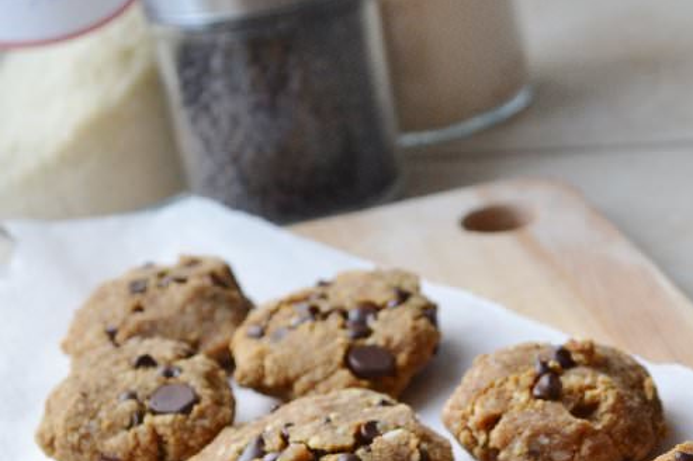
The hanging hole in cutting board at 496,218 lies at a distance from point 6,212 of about 16.8 cm.
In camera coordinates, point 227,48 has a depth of 59.6 cm.
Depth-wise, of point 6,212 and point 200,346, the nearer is point 200,346.
